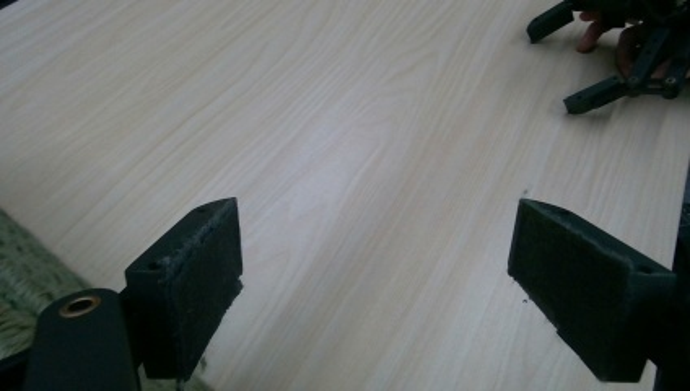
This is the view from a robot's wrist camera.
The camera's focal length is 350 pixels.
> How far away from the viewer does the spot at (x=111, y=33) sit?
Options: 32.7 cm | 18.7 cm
32.7 cm
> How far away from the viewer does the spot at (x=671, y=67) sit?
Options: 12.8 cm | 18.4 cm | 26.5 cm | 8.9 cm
26.5 cm
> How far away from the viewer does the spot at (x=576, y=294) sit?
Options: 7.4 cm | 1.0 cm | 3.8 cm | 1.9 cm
7.4 cm
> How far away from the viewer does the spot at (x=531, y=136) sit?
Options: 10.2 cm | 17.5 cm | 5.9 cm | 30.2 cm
30.2 cm
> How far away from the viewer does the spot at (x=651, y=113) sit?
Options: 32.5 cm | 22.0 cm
32.5 cm
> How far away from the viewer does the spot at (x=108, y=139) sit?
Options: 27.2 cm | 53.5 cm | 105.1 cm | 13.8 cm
27.2 cm
